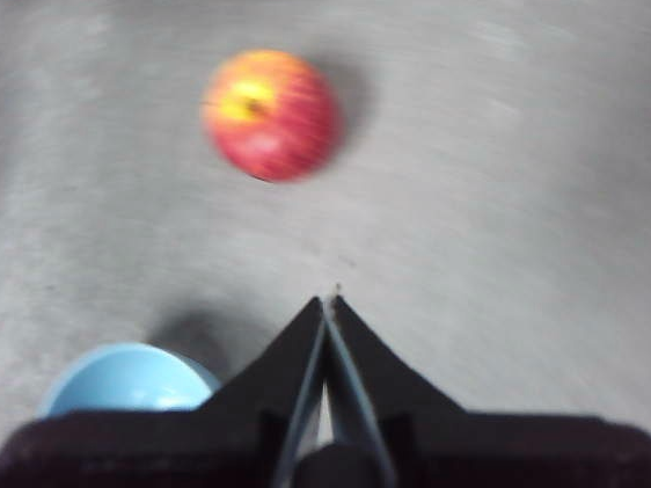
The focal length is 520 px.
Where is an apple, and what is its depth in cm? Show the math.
Location: (270, 114)
Edge pixels: (240, 170), (305, 61)
Size in the image = √((305 - 240)² + (170 - 61)²) = 127 px
Real size ≈ 7.1 cm
Depth = focal length × real size / size in the image = 520 × 7.1 / 127 = 29.1 cm
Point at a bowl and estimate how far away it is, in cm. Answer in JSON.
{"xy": [126, 381], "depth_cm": 32.2}
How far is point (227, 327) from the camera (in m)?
0.332
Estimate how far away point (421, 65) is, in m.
0.329
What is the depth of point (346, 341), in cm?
10.3
